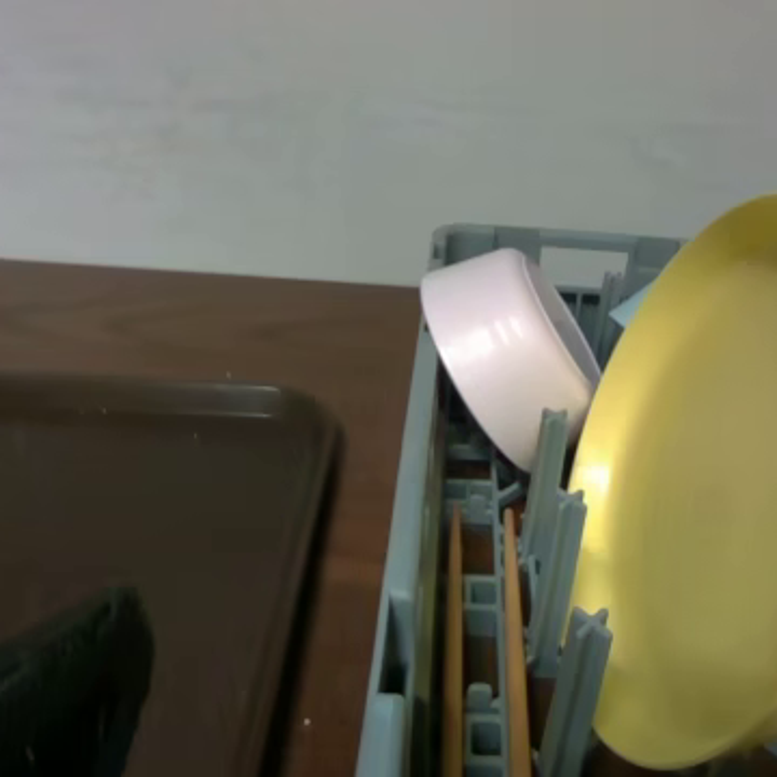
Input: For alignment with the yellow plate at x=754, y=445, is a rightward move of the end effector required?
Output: yes
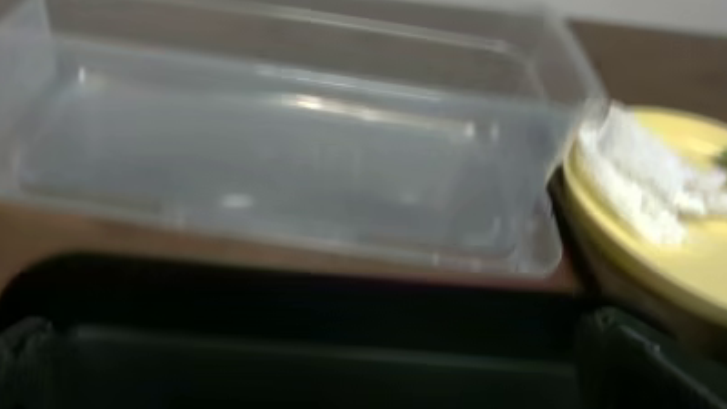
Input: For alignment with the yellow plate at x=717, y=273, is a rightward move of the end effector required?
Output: yes
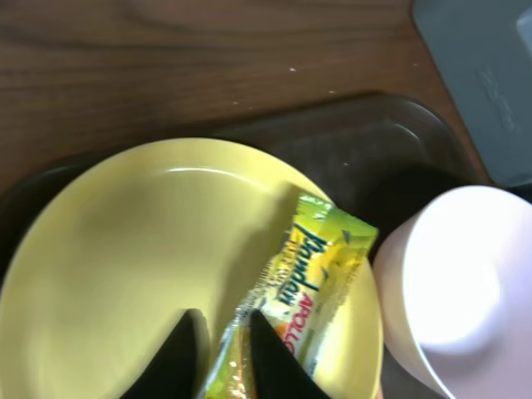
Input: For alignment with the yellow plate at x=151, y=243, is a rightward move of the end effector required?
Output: no
